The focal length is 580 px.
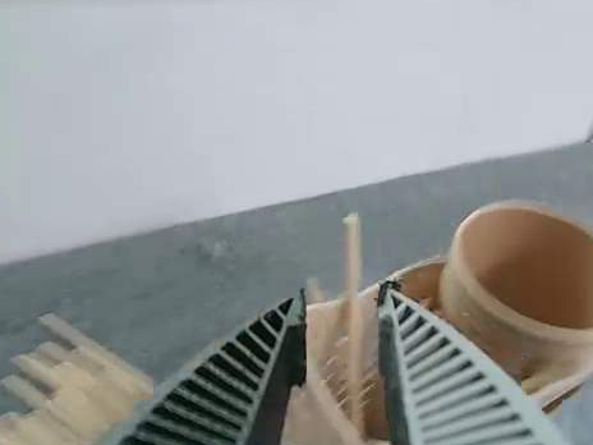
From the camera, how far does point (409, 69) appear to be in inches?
20.22

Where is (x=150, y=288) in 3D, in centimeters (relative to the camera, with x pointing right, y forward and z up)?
(-11.6, 46.9, -5.2)

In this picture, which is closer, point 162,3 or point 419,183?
point 162,3

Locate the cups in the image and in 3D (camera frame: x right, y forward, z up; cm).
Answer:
(539,287), at (11.4, 26.3, -3.0)

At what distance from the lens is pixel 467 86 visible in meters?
0.553

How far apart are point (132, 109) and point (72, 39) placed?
65mm

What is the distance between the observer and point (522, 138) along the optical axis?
63.5cm

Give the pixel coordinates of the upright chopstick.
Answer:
(353, 292)

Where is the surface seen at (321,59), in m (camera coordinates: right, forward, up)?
(0.021, 0.473, 0.134)

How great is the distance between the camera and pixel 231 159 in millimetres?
502

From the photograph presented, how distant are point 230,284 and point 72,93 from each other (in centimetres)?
18.3

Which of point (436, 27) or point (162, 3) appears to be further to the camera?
point (436, 27)

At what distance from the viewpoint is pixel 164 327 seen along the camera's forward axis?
438mm

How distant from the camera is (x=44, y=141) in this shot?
0.430m

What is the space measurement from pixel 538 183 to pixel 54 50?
478 millimetres

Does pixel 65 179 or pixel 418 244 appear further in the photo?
pixel 418 244

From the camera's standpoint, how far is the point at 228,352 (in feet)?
0.368

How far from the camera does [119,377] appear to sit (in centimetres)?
40.4

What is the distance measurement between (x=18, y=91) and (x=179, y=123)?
11.2 cm
